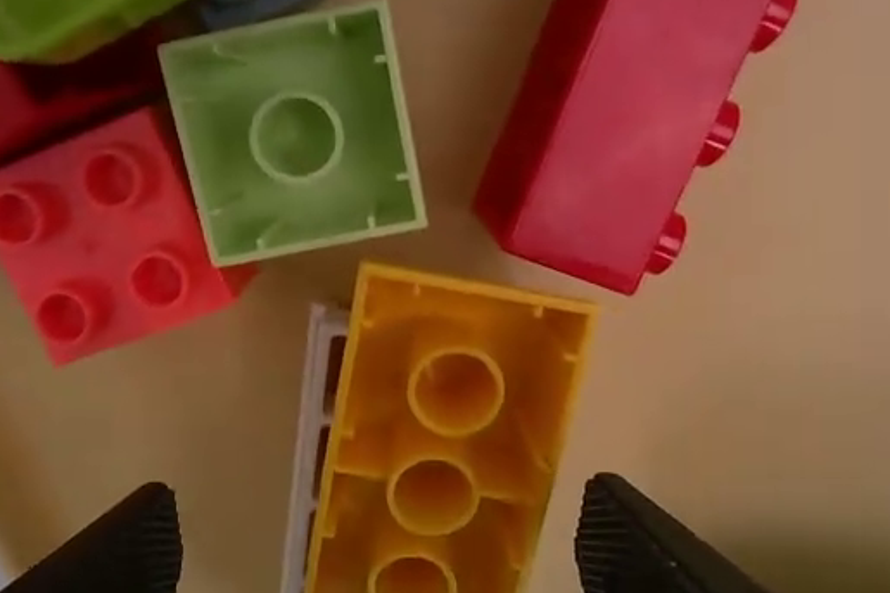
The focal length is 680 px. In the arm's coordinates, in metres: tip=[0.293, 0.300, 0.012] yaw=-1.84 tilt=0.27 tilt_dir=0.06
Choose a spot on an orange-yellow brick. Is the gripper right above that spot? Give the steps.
Orange-yellow brick: pixel (432, 498)
Where the gripper would land: (383, 500)
Error right in the picture: about 0.007 m
Error up in the picture: about -0.001 m
Picture right, in the arm's axes = (cos(yaw), sin(yaw)) = (cos(-1.84), sin(-1.84)) = (-0.266, -0.964)
Picture up, in the arm's axes = (-sin(yaw), cos(yaw)) = (0.964, -0.266)
Move = error right * picture right + error up * picture up = 0.007 * (-0.266, -0.964) + (-0.001) * (0.964, -0.266) = (-0.003, -0.006) m
New position = tip + move = (0.293, 0.300) + (-0.003, -0.006) = (0.290, 0.294) m
Length of the move = sqrt((-0.003)^2 + (-0.006)^2) = 0.007 m
Lined up (within 0.02 m)? 0.007 < 0.02, so yes
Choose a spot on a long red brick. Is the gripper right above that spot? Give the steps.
Long red brick: pixel (640, 57)
Where the gripper would land: (383, 500)
Error right in the picture: about 0.033 m
Error up in the picture: about 0.062 m
Picture right, in the arm's axes = (cos(yaw), sin(yaw)) = (cos(-1.84), sin(-1.84)) = (-0.266, -0.964)
Picture up, in the arm's axes = (-sin(yaw), cos(yaw)) = (0.964, -0.266)
Move = error right * picture right + error up * picture up = 0.033 * (-0.266, -0.964) + 0.062 * (0.964, -0.266) = (0.051, -0.048) m
New position = tip + move = (0.293, 0.300) + (0.051, -0.048) = (0.344, 0.252) m
Length of the move = sqrt(0.051^2 + (-0.048)^2) = 0.070 m
Lined up (within 0.02 m)? 0.070 >= 0.02, so no
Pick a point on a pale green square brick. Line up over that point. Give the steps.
Pale green square brick: pixel (296, 132)
Where the gripper would land: (383, 500)
Error right in the picture: about -0.014 m
Error up in the picture: about 0.053 m
Picture right, in the arm's axes = (cos(yaw), sin(yaw)) = (cos(-1.84), sin(-1.84)) = (-0.266, -0.964)
Picture up, in the arm's axes = (-sin(yaw), cos(yaw)) = (0.964, -0.266)
Move = error right * picture right + error up * picture up = -0.014 * (-0.266, -0.964) + 0.053 * (0.964, -0.266) = (0.055, -0.001) m
New position = tip + move = (0.293, 0.300) + (0.055, -0.001) = (0.348, 0.299) m
Length of the move = sqrt(0.055^2 + (-0.001)^2) = 0.055 m
Lined up to begin with (within 0.02 m)? 0.055 >= 0.02, so no
